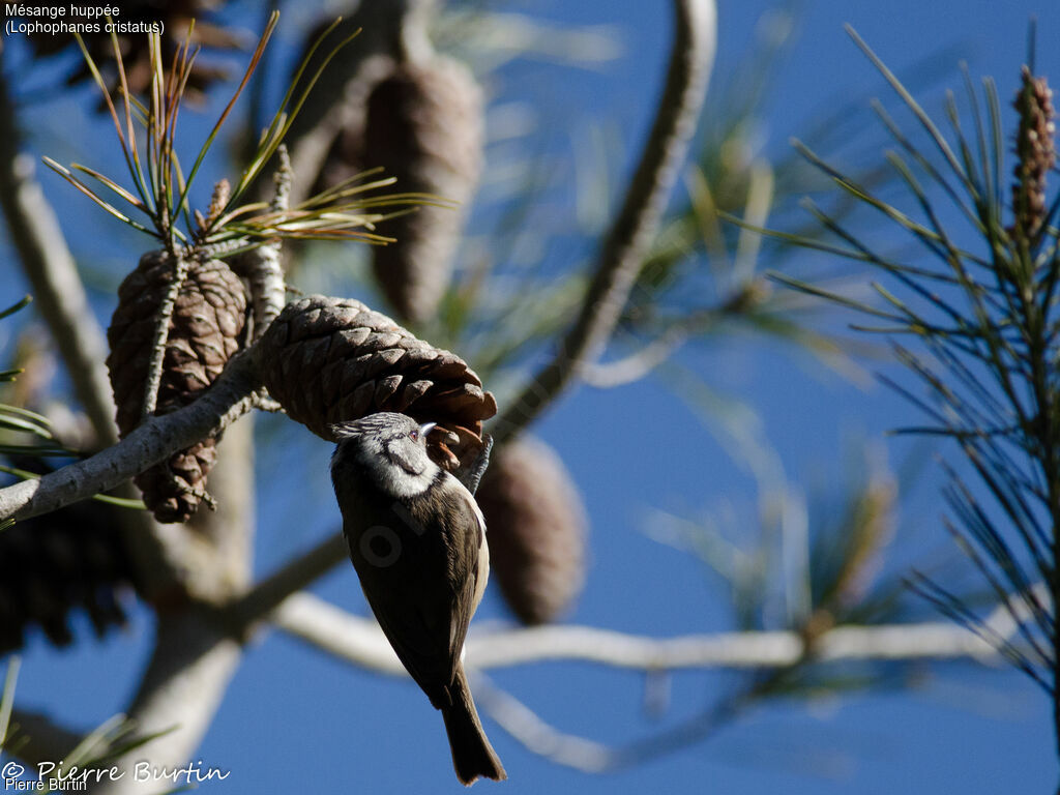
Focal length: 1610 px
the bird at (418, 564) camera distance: 47.8 cm.
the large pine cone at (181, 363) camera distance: 50.0 cm.
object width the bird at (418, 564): 3.9 cm.
